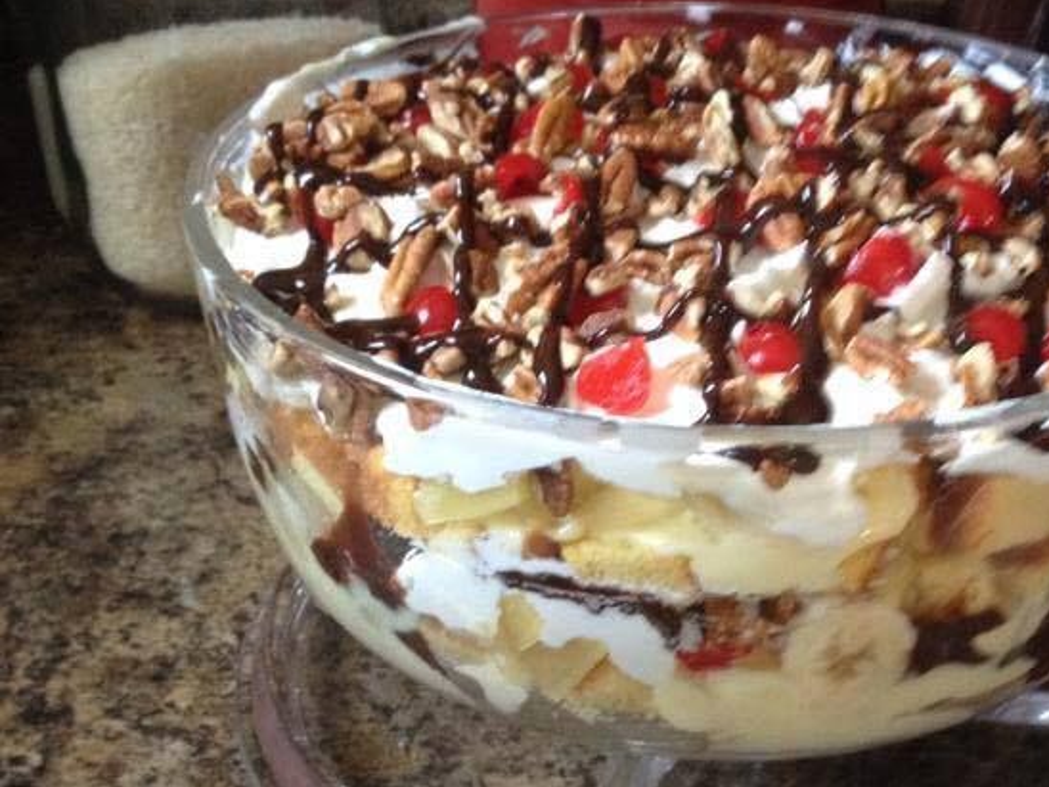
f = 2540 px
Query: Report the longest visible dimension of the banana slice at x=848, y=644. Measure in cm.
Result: 2.7
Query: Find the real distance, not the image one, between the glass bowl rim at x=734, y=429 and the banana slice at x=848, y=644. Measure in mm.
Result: 60
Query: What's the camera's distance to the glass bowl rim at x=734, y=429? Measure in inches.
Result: 20.0
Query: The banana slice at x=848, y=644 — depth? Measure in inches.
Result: 21.3
